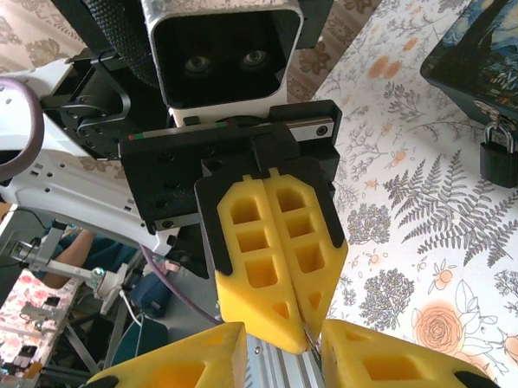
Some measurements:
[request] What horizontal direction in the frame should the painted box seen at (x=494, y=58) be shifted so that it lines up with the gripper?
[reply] Left
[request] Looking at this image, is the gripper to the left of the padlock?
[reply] Yes
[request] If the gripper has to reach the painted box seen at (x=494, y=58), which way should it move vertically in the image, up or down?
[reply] Up
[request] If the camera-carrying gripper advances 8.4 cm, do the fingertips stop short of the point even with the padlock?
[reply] Yes
